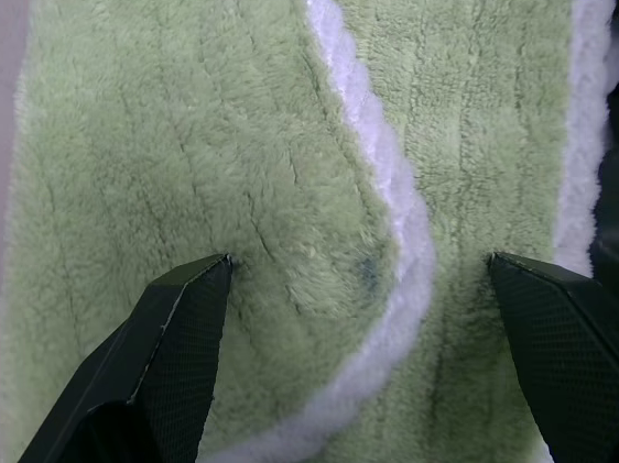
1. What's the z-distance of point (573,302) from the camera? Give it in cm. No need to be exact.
It's roughly 7 centimetres from the lens.
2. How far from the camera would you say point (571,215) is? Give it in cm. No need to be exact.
Maybe 9 centimetres.
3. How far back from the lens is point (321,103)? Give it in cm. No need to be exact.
The depth is 10 centimetres.
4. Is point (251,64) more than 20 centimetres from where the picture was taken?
No.
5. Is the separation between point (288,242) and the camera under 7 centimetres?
No.
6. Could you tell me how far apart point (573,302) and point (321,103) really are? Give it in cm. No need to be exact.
Around 6 centimetres, point to point.
